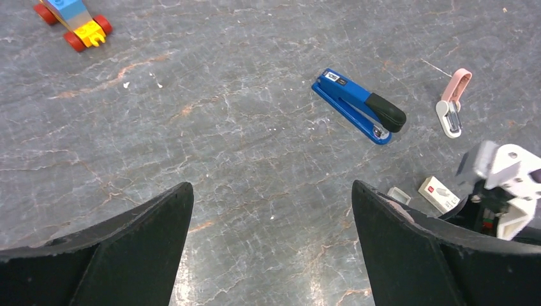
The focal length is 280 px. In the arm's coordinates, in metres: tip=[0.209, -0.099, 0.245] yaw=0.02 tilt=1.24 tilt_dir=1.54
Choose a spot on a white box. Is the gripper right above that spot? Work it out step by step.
White box: at (434, 191)
Spot straight below the gripper: (244, 228)
Offset right in the picture ~ 0.283 m
Offset up in the picture ~ 0.053 m
Picture right, in the arm's axes = (cos(yaw), sin(yaw)) = (cos(0.02), sin(0.02)) = (1.000, 0.020)
Picture up, in the arm's axes = (-sin(yaw), cos(yaw)) = (-0.020, 1.000)
Move = offset right * picture right + offset up * picture up = 0.283 * (1.000, 0.020) + 0.053 * (-0.020, 1.000) = (0.282, 0.059) m
Goal = tip + move = (0.209, -0.099) + (0.282, 0.059) = (0.491, -0.040) m
Distance to move = sqrt(0.282**2 + 0.059**2) = 0.288 m
Lined up (within 0.02 m)? 0.288 >= 0.02, so no
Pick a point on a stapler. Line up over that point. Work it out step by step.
Stapler: at (378, 118)
Spot straight below the gripper: (244, 228)
Offset right in the picture ~ 0.187 m
Offset up in the picture ~ 0.153 m
Picture right, in the arm's axes = (cos(yaw), sin(yaw)) = (cos(0.02), sin(0.02)) = (1.000, 0.020)
Picture up, in the arm's axes = (-sin(yaw), cos(yaw)) = (-0.020, 1.000)
Move = offset right * picture right + offset up * picture up = 0.187 * (1.000, 0.020) + 0.153 * (-0.020, 1.000) = (0.184, 0.157) m
Goal = tip + move = (0.209, -0.099) + (0.184, 0.157) = (0.393, 0.058) m
Distance to move = sqrt(0.184**2 + 0.157**2) = 0.242 m
Lined up already (within 0.02 m)? 0.242 >= 0.02, so no
